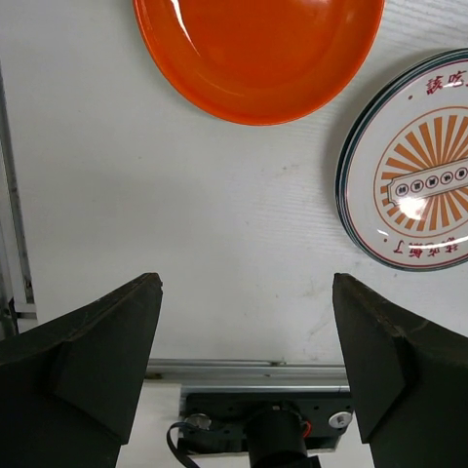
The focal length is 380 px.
- Current distance from fingertips to the orange plate at <257, 62> in millimetres? Answer in a sentence.
- The fingertips are 168 mm from the orange plate at <257, 62>.
- What is the Euclidean distance from the gripper fingertips to the white sunburst plate at <448, 161> in millimetres? Tell me briefly.
- 233 mm, roughly.
